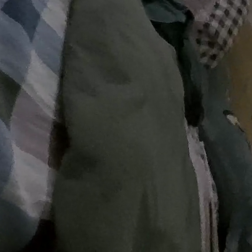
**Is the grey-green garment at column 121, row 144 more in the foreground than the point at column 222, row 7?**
yes

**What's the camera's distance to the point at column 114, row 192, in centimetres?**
13.5 cm

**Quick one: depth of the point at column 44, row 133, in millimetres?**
124 mm

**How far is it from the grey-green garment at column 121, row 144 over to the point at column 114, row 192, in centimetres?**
2.6 cm

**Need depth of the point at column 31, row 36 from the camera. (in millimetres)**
126 mm

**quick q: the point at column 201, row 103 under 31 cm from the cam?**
no

